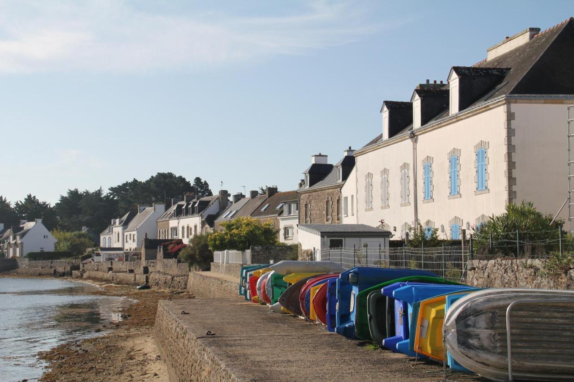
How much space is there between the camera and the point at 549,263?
35.7 feet

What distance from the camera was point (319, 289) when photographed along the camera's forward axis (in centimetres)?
1162

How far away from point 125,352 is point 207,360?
32.2ft

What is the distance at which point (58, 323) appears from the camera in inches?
1096

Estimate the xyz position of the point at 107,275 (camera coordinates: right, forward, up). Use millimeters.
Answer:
(-17192, 63594, -8133)

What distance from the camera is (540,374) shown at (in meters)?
6.29

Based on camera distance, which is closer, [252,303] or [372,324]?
[372,324]

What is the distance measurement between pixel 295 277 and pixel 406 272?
14.7ft

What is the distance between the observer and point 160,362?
1603 cm

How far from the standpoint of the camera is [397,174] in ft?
84.9

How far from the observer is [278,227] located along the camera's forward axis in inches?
1923

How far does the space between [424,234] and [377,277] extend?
12.0 m

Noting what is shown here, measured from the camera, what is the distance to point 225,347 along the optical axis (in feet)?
31.5

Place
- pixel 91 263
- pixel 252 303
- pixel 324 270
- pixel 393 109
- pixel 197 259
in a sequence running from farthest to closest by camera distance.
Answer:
pixel 91 263, pixel 197 259, pixel 393 109, pixel 252 303, pixel 324 270

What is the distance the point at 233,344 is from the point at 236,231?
27089mm

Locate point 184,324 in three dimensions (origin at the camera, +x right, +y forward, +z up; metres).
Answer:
(-1.95, 12.69, -2.57)

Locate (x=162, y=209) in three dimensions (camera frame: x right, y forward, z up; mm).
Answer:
(-14858, 79125, -2195)

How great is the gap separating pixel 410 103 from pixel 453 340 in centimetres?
2130

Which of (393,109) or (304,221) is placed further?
(304,221)

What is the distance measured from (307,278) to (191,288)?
88.7ft

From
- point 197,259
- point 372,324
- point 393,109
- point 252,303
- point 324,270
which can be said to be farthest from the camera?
point 197,259

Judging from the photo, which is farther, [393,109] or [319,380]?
[393,109]

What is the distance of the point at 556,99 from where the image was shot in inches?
728
